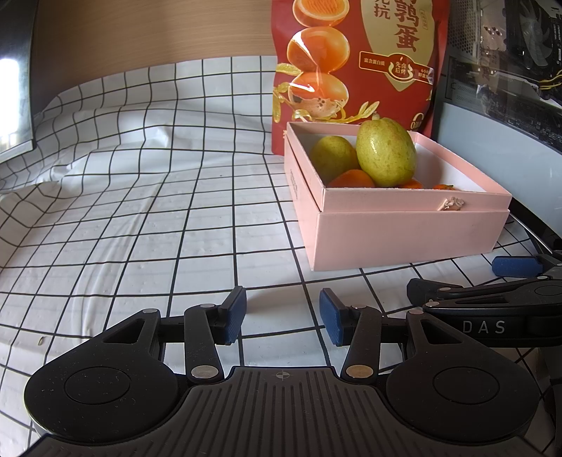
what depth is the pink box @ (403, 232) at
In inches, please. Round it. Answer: From the lens, the pink box @ (403, 232) is about 7 in away.
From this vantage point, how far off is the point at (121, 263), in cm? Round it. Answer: Relative to the camera, the point at (121, 263) sits at a depth of 19 cm.
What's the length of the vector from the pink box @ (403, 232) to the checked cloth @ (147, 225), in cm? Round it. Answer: The distance separating the pink box @ (403, 232) and the checked cloth @ (147, 225) is roughly 23 cm.
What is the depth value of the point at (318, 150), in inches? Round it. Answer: Seen from the camera, the point at (318, 150) lies at a depth of 11 in.
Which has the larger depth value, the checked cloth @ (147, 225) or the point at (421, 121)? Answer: From the camera's viewpoint, the farther of the checked cloth @ (147, 225) and the point at (421, 121) is the point at (421, 121).
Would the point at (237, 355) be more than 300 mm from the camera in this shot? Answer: no
